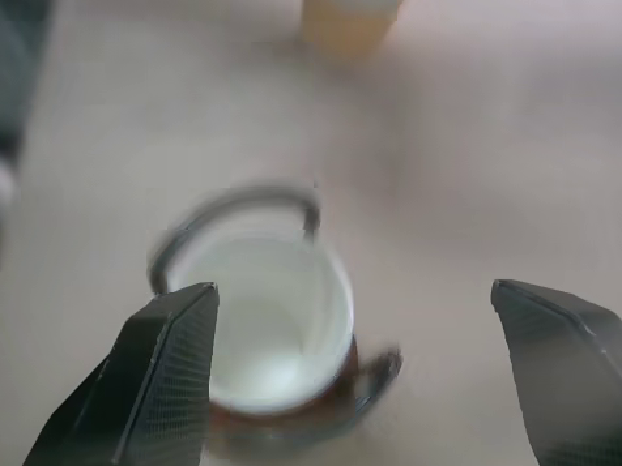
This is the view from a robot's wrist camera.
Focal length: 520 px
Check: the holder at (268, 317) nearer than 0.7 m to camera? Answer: yes
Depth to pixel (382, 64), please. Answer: around 369 mm
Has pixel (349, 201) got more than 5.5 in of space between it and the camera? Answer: yes
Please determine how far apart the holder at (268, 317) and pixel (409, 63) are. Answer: around 211 mm
